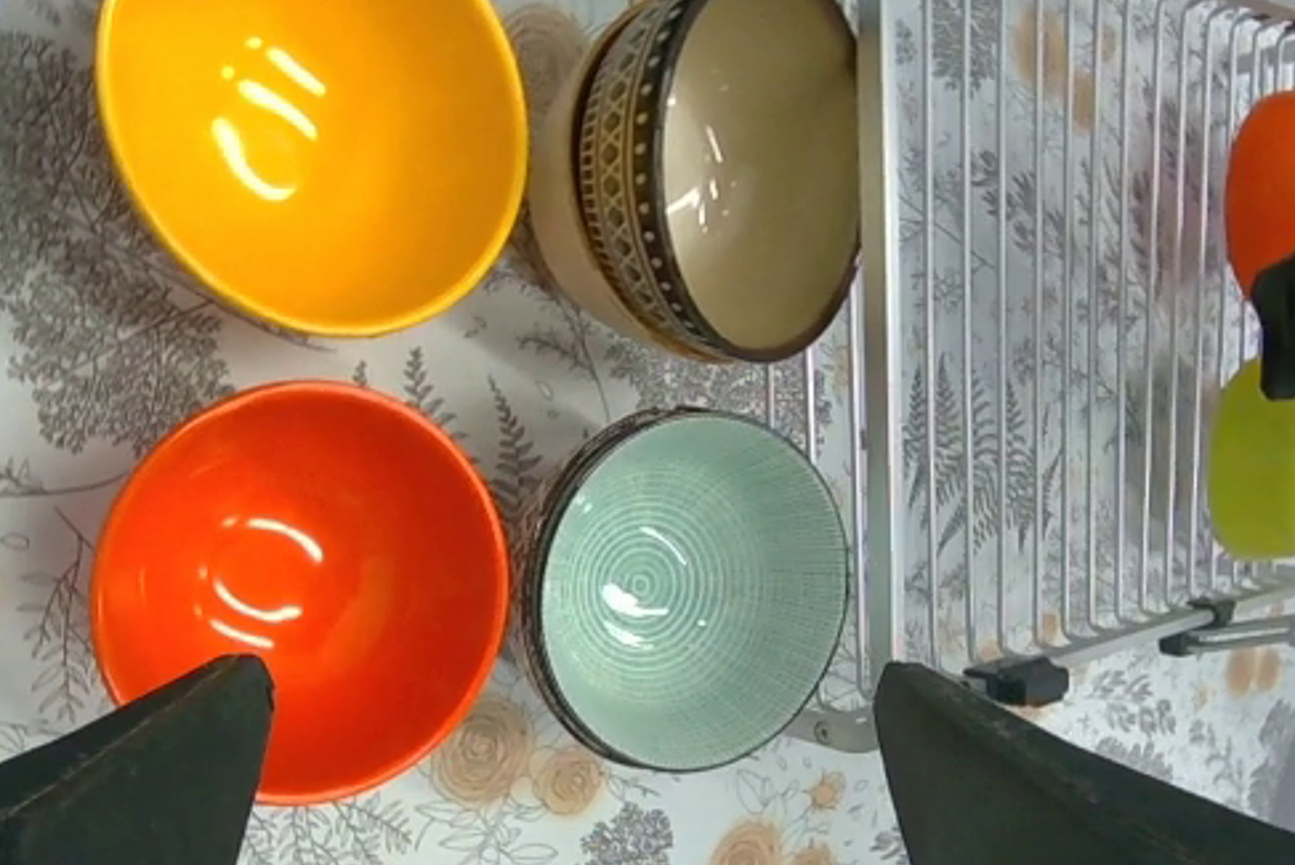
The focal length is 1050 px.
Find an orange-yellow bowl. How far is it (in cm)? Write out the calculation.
Location: (296, 113)
Endpoints: (105, 125), (527, 125)
Size in the image = 527 − 105 = 422 px
True size ≈ 11.0 cm
Distance from the camera = focal length × true size / size in the image = 1050 × 11.0 / 422 = 27.4 cm
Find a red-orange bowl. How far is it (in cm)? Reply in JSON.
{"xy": [296, 578], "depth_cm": 30.3}
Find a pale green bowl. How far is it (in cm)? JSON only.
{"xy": [687, 589], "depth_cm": 35.0}
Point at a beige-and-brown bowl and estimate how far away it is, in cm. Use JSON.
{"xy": [711, 153], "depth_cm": 34.4}
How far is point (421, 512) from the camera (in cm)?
30.0
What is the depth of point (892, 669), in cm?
14.8
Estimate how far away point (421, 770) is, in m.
0.358
